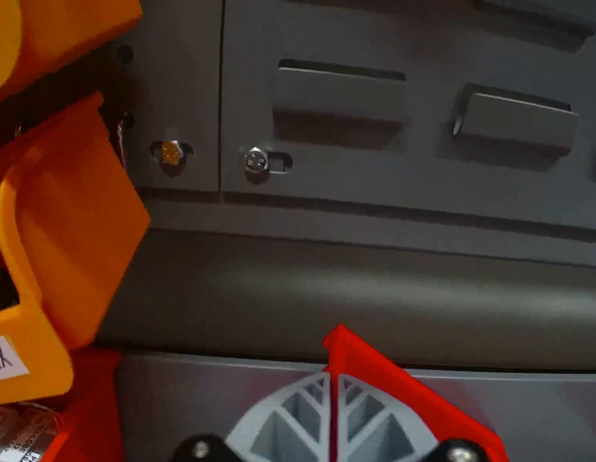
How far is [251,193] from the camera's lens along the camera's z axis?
0.163 meters

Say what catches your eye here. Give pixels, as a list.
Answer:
- thin red wall [417, 404]

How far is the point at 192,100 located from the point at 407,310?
5.05 inches

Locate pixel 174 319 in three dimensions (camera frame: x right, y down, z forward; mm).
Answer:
(-58, 40, 170)

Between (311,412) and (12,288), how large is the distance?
12.6 centimetres

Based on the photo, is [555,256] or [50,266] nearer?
[50,266]

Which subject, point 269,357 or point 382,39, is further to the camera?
point 269,357

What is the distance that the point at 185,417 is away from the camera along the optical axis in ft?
0.510

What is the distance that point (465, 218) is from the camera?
0.161 meters

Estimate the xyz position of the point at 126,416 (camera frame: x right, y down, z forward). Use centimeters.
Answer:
(-8.0, 8.4, 16.1)

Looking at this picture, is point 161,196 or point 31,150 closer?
point 31,150

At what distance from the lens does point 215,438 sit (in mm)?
78

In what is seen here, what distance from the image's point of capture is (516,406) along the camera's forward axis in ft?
0.480

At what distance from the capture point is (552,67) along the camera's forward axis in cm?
13.2

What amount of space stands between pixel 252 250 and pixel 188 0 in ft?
0.328

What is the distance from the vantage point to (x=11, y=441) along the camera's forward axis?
0.432 ft

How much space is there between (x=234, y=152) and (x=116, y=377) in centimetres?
10.8

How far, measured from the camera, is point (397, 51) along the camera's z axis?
0.443 feet
